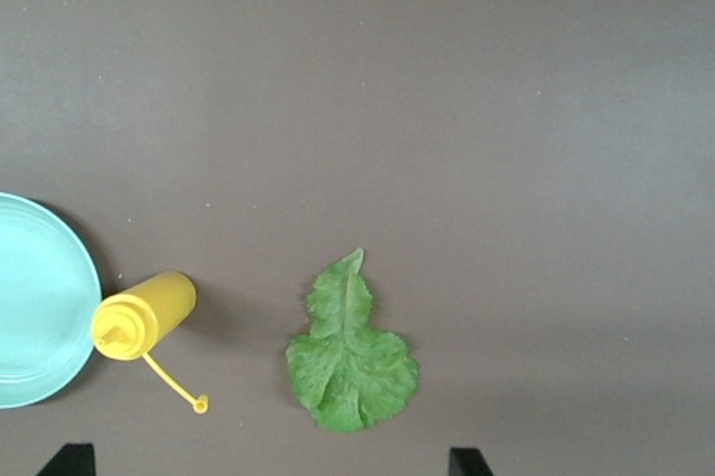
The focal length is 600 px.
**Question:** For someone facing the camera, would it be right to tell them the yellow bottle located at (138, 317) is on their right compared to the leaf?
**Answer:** Yes

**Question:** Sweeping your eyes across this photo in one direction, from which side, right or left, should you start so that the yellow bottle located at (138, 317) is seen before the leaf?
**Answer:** Left

